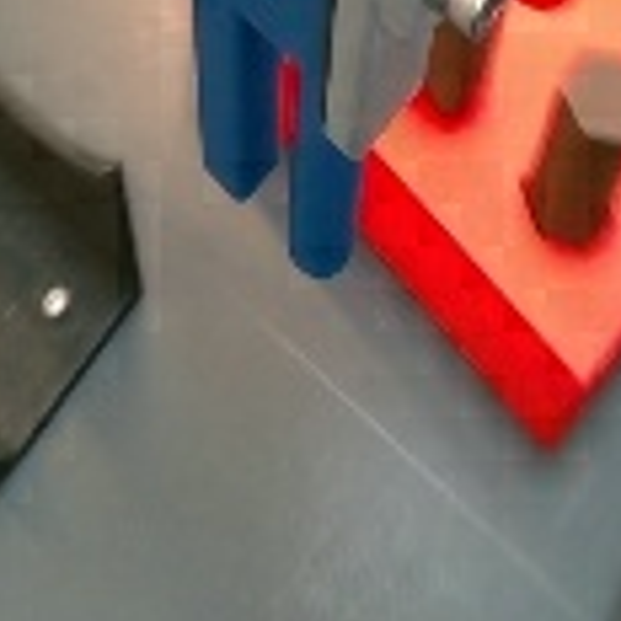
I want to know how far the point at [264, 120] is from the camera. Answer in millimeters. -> 170 mm.
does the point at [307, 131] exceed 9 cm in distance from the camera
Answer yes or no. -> Yes.
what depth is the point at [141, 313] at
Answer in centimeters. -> 37.0 cm.
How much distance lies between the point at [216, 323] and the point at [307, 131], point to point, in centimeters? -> 22.3 cm.
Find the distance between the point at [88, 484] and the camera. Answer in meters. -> 0.342 m.
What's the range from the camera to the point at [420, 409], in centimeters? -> 36.1 cm.
